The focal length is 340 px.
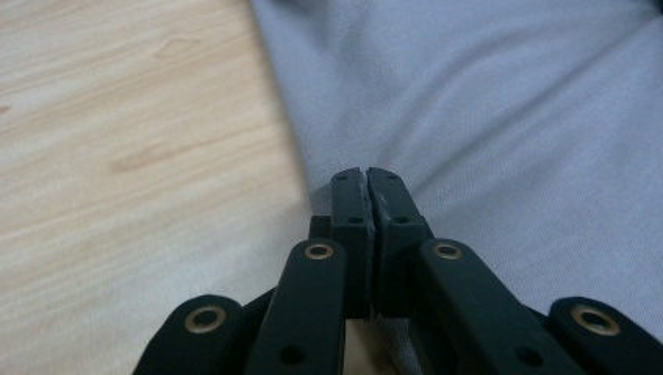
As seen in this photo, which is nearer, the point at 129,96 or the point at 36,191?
the point at 36,191

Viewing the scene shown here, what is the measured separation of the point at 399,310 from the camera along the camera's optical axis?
0.081m

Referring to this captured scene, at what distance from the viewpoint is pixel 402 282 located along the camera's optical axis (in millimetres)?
79

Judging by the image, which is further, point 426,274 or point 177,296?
point 177,296

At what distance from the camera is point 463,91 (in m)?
0.136

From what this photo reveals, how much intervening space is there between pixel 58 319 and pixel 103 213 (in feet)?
0.115

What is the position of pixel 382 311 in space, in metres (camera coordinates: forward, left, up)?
(0.082, -0.012, -0.030)

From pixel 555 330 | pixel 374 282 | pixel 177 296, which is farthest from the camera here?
pixel 177 296

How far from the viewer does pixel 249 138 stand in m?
0.133

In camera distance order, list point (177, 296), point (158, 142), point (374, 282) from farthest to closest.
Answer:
1. point (158, 142)
2. point (177, 296)
3. point (374, 282)

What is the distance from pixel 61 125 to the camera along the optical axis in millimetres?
138

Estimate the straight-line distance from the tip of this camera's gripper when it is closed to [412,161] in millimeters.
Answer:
24

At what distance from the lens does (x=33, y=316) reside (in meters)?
0.102

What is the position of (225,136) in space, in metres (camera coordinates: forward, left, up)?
(0.134, 0.042, 0.020)

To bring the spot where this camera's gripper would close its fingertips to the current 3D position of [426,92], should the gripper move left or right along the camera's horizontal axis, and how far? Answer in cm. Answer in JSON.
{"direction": "right", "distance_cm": 2.8}

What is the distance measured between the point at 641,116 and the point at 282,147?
13.9 centimetres

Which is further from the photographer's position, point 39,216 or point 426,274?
point 39,216

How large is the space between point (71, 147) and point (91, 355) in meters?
0.081

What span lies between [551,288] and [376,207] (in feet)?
0.175

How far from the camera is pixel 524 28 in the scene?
0.163 meters

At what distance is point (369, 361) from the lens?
81 mm

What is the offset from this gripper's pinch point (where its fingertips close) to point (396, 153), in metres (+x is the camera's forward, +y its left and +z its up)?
(0.001, -0.012, 0.019)

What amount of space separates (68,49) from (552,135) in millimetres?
216

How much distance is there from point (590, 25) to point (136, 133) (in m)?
0.213

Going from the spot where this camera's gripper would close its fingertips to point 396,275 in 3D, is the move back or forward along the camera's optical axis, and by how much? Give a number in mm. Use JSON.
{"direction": "back", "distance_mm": 34}

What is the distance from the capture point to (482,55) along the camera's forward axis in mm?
152

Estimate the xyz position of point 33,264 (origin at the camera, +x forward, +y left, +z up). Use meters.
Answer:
(0.110, 0.097, -0.025)
